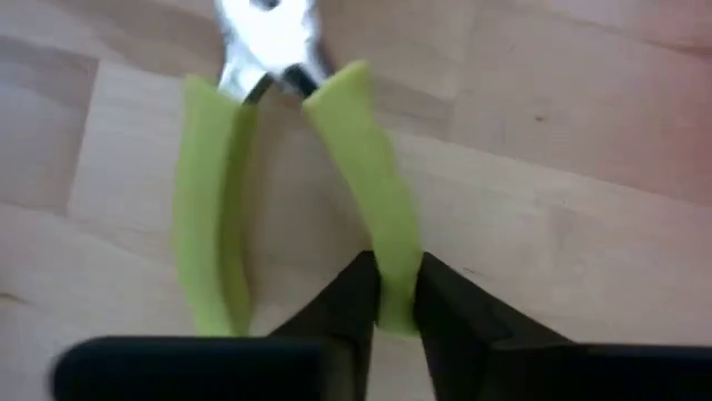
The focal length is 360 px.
Q1. What's the range from the camera to pixel <526, 164> (centimeters)? Number only.
A1. 11.7

Q2. Does pixel <59, 62> fall at a range of less than 5 centimeters from the camera? Return a boolean.
A2. False

Q3. Could you estimate how far the pliers located at <356, 177> is from the camera (centimeters)? Number only.
A3. 8.6

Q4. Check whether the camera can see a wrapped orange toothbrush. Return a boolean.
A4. False

